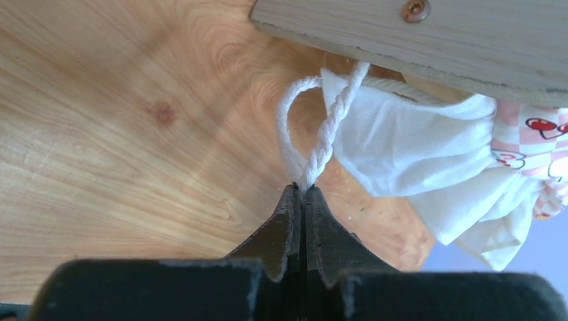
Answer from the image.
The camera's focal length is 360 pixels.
> Give me the range from the camera to the spot at (97,115). Give it in inches. Reply in plain English.
Approximately 6.7 inches.
> How far does the spot at (279,218) lie from the point of view of this shot? Give it in inches. Reply in plain English.
About 4.2 inches from the camera.
> Now find how far the spot at (509,84) is from the spot at (467,176). Give it in inches. Reply in plain English.
It's about 4.8 inches.
> How far does the spot at (505,6) lie from the point of view of this shot? Give it in inches. Reply in plain English.
Looks like 5.0 inches.
